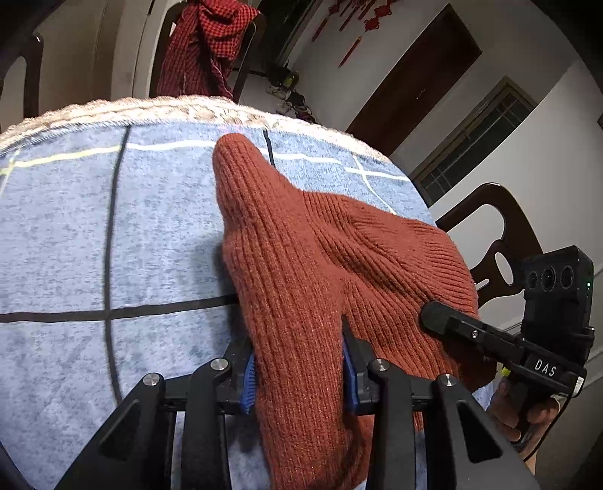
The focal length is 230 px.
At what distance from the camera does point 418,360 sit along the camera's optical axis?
124 millimetres

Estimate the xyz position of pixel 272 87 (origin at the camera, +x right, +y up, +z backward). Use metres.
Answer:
(-0.297, 2.038, -2.208)

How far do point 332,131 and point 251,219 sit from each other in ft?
1.175

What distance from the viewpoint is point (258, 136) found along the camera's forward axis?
242mm

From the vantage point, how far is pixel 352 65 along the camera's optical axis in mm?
1649

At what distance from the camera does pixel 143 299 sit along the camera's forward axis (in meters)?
0.125

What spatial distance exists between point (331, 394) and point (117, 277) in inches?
5.87

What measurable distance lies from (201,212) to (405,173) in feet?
9.706

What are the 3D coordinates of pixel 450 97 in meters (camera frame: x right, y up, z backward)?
(1.738, 1.823, -1.699)

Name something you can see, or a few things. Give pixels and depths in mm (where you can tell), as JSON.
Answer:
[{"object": "dark wooden chair", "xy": [501, 241]}, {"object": "blue checked cloth", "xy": [94, 226]}, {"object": "red checked cloth", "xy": [204, 45]}, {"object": "rust-orange ribbed knit garment", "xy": [320, 264], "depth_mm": 105}]

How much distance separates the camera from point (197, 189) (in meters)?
0.181

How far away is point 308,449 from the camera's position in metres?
0.068

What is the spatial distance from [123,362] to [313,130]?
0.380 meters

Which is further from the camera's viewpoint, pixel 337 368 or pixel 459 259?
pixel 459 259

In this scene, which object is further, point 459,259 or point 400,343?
point 459,259

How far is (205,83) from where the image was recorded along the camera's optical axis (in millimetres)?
644

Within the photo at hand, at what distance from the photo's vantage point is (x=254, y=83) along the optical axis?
7.058 feet

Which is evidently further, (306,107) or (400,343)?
(306,107)
